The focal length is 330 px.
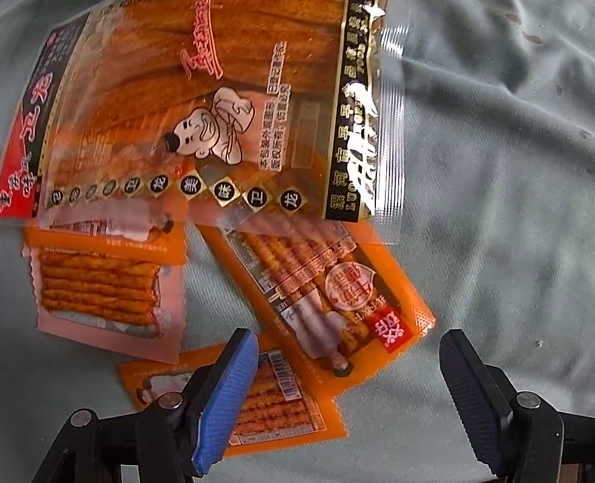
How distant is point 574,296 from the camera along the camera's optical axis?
7.00 inches

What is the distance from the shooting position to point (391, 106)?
0.183m

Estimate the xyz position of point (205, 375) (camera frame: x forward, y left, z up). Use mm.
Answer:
(91, 28, -38)

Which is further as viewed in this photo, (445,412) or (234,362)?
(445,412)

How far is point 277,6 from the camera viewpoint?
168 millimetres

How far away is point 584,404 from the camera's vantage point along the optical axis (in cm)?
17.5

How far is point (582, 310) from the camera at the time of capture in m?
0.177

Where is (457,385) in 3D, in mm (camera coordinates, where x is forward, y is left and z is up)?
(93, -50, -46)

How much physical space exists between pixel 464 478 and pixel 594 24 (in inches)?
16.35

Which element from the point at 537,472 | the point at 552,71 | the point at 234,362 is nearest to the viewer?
the point at 537,472

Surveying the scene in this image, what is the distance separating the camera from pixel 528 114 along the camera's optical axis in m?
0.181

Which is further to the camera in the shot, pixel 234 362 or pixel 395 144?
pixel 395 144

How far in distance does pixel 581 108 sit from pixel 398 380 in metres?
0.243

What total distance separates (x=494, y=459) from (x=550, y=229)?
0.184 metres

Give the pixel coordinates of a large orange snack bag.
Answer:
(218, 97)

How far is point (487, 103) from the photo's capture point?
0.185 m

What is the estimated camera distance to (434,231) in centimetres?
19.1

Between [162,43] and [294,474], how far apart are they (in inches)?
11.84
